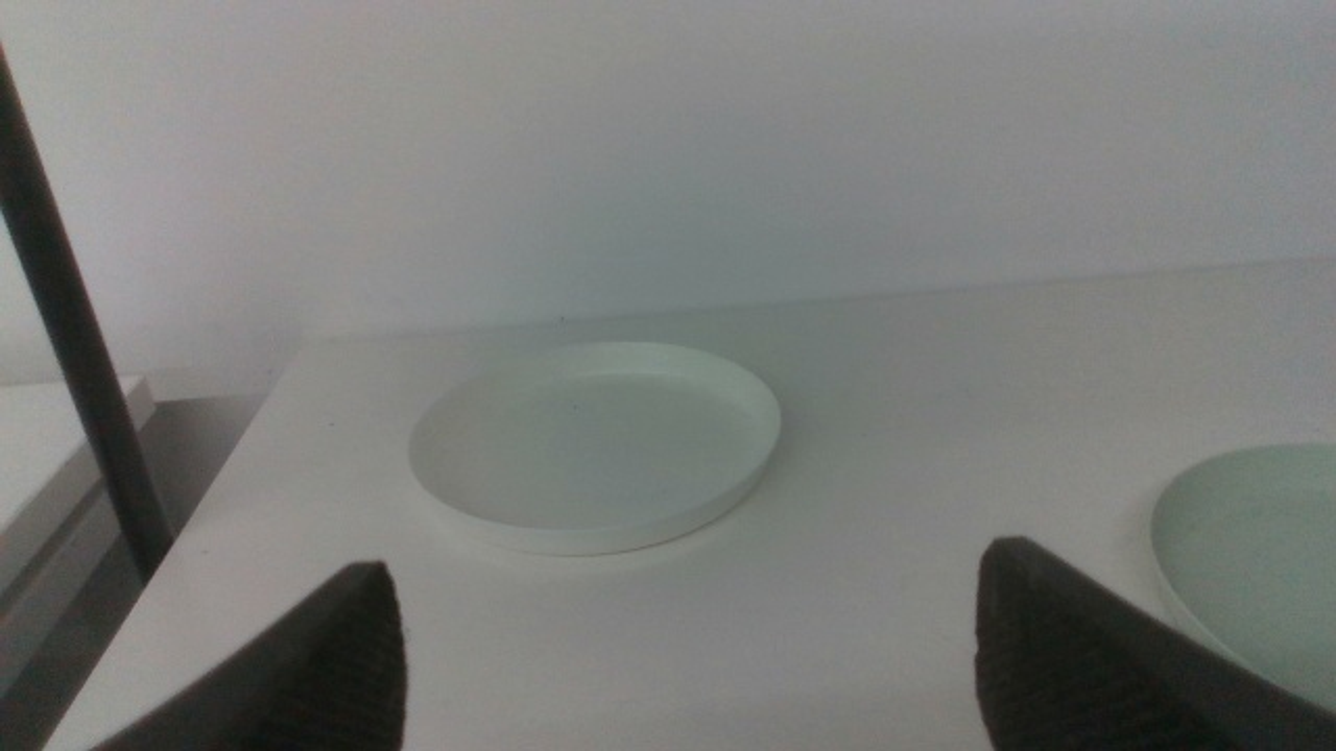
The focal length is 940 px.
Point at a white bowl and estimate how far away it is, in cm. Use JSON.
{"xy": [595, 445], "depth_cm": 48.7}
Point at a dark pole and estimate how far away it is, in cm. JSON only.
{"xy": [84, 355], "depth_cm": 38.4}
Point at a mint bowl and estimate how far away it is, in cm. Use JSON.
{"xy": [1263, 553], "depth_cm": 37.9}
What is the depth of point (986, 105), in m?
0.596
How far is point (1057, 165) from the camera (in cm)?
61.6
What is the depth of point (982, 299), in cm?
63.9
